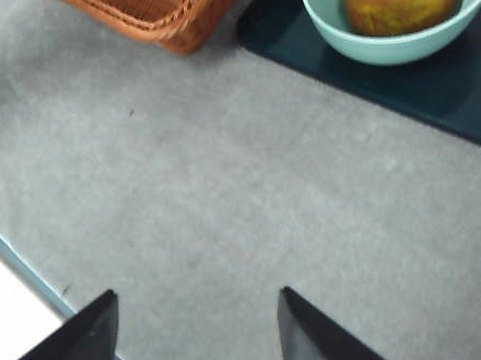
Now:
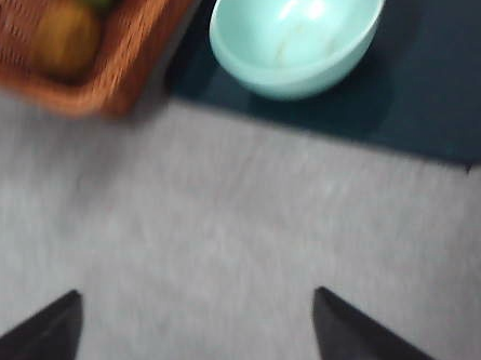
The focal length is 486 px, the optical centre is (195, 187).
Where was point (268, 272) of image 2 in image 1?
[310, 233]
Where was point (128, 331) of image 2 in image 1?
[157, 261]
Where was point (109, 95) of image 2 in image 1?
[185, 25]
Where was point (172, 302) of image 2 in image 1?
[207, 242]
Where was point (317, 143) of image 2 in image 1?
[387, 115]
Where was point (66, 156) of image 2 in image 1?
[125, 82]
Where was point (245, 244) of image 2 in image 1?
[292, 202]
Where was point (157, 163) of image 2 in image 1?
[216, 106]
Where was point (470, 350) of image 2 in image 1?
out of view
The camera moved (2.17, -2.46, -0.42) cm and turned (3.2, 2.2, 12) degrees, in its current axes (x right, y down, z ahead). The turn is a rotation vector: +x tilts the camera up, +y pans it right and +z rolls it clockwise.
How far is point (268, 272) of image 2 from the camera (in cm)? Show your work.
In image 1: (310, 233)
Lens distortion: small
With the camera's turn undone = (310, 233) rotated by (-3.2, -2.2, -12) degrees = (301, 237)
Shift in y = 237 - 272 = -35 px
Pixels from centre = 237 - 187 = 50 px
Depth = (focal length * move down - pixels from centre * move ahead) / shift = (486 * (-2.46) - 50 * (-0.42)) / (-35) = (-1195.56 - (-21)) / (-35) = -1174.56 / (-35) = 33.6 cm
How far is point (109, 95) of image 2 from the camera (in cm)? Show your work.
In image 1: (185, 25)
Lens distortion: small
With the camera's turn undone = (185, 25) rotated by (-3.2, -2.2, -12) degrees = (137, 61)
Shift in y = 61 - 95 = -34 px
Pixels from centre = 61 - 187 = -126 px
Depth = (focal length * move down - pixels from centre * move ahead) / shift = (486 * (-2.46) - (-126) * (-0.42)) / (-34) = (-1195.56 - 52.92) / (-34) = -1248.48 / (-34) = 36.7 cm
